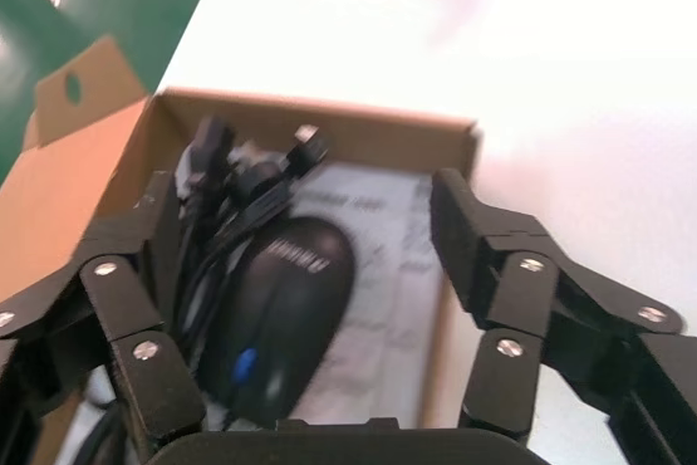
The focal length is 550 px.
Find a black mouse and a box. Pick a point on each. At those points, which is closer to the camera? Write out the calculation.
Black mouse: pixel (289, 287), depth ≈ 25.4 cm
Box: pixel (107, 132), depth ≈ 32.3 cm
Comparison: 25.4 < 32.3
Closer: black mouse
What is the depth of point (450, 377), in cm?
24.3
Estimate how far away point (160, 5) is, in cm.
148.7
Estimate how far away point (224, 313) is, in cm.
26.2
